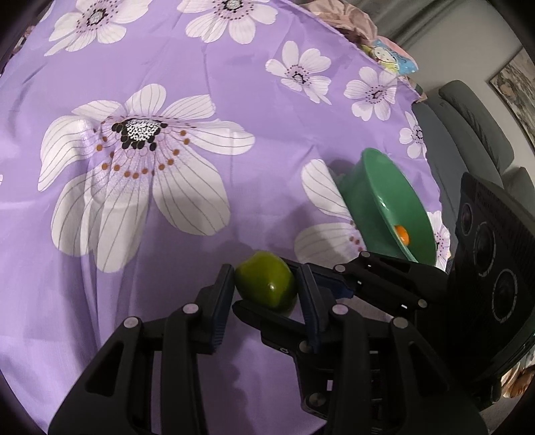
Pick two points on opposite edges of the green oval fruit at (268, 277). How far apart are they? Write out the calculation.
Actual size: about 2.9 cm
Endpoints: (258, 304), (276, 256)
Apparent size = sqrt((276 - 258)^2 + (304 - 256)^2) = 51 px
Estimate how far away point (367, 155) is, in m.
0.273
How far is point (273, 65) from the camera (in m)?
0.436
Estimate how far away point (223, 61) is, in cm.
33.4
